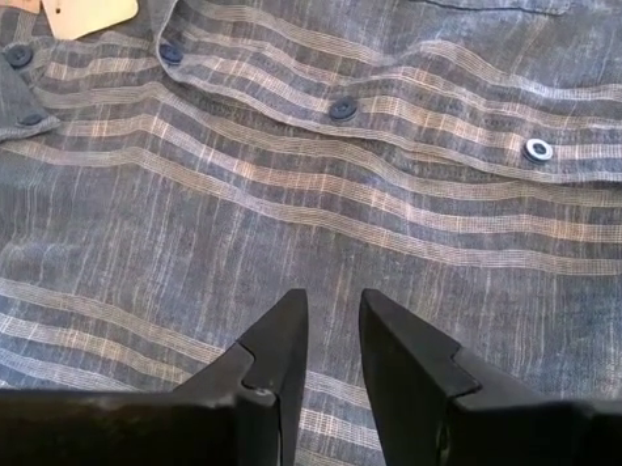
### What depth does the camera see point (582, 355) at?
Approximately 18.5 cm

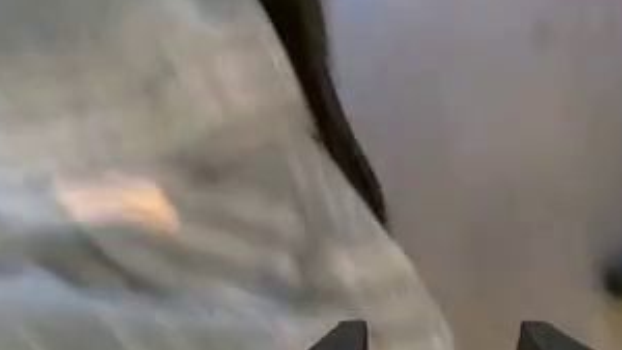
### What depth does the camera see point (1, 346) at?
Approximately 23.0 cm

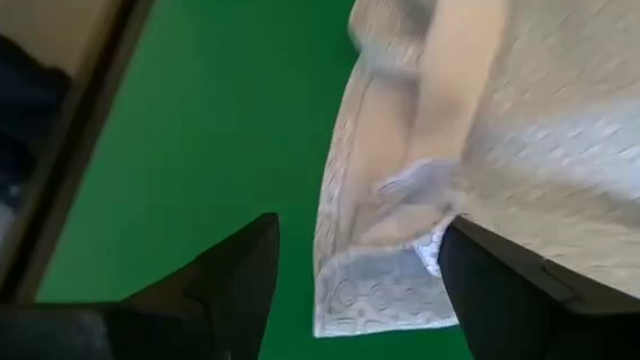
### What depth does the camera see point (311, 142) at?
Approximately 14.0 cm

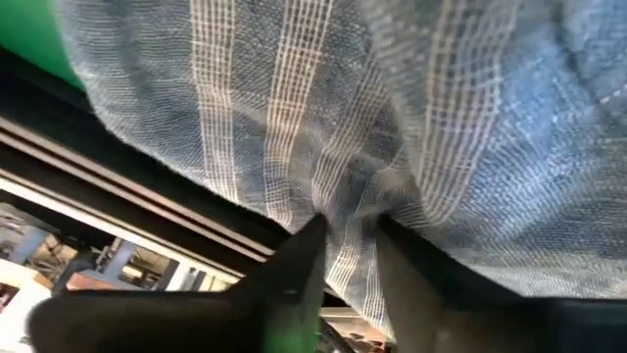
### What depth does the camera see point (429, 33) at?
Approximately 6.2 cm

